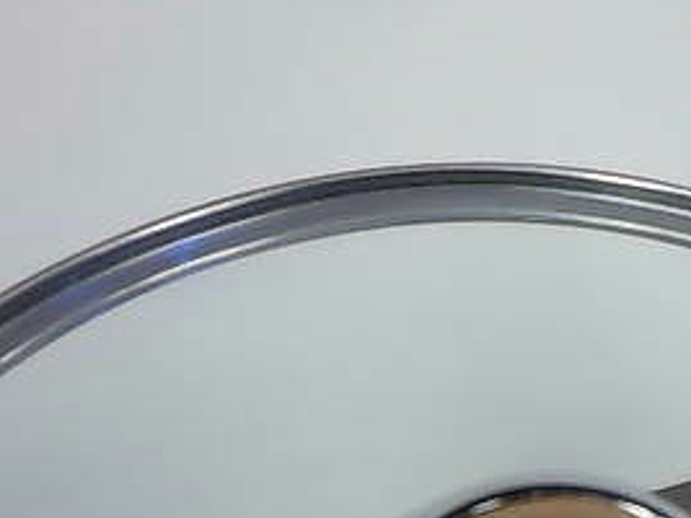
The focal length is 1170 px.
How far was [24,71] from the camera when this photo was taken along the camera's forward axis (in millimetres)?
861

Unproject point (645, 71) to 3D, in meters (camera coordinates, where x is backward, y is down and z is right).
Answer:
(-0.829, -0.136, 0.213)

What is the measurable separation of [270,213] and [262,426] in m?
0.641

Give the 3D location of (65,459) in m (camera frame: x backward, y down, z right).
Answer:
(-0.841, 0.138, -0.187)

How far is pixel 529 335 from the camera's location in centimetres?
77.1

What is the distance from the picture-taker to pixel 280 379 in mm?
823

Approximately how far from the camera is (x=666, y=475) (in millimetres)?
787

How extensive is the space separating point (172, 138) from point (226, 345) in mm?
155

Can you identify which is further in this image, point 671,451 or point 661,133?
point 661,133

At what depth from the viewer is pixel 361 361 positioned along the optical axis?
2.646ft

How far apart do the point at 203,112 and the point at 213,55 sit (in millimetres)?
40

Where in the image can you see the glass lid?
[229,392]

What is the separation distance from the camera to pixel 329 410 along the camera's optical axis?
2.704 ft

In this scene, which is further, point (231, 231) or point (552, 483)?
point (231, 231)

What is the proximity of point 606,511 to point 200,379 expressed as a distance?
2.420 ft

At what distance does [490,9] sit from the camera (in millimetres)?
825

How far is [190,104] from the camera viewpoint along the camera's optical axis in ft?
2.821
